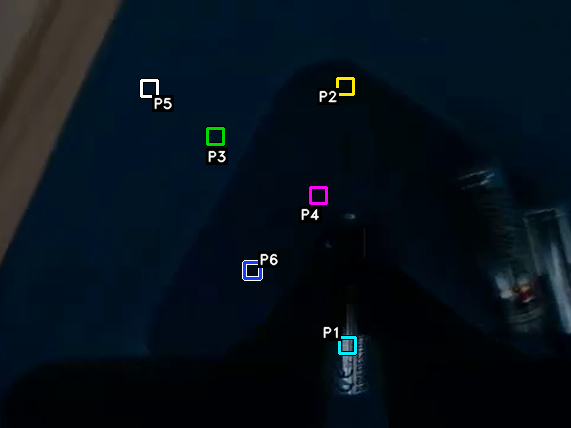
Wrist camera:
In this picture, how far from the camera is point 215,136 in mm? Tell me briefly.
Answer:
The camera sees point 215,136 at a depth of 107 millimeters.
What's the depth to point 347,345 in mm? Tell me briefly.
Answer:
The distance between the lens and point 347,345 is 102 millimeters.
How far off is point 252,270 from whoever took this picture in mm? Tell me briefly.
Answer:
From the viewpoint of this photo, point 252,270 is 113 millimeters away.
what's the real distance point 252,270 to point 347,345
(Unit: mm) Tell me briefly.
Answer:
Taking depth into account, point 252,270 and point 347,345 are 34 millimeters apart.
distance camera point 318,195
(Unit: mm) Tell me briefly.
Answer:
Looking through the camera, point 318,195 is about 108 millimeters away.
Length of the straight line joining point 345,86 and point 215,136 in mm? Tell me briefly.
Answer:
The direct distance between point 345,86 and point 215,136 works out to 37 millimeters.
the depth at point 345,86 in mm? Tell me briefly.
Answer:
Point 345,86 sits 101 millimeters from the camera.
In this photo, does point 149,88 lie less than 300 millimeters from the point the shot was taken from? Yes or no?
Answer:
Yes.
